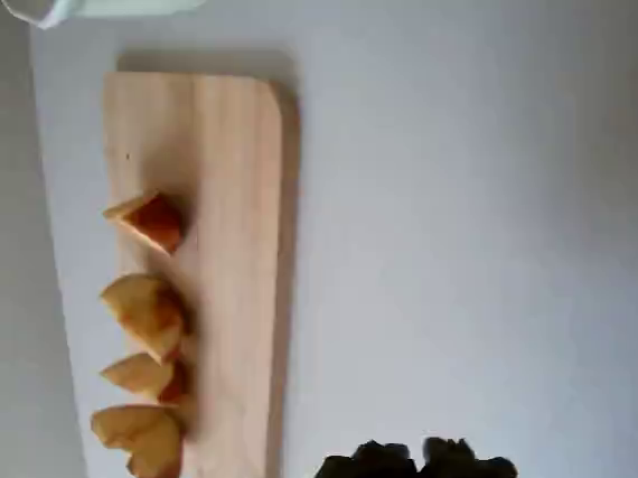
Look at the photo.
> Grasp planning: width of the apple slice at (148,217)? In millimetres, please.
29 mm
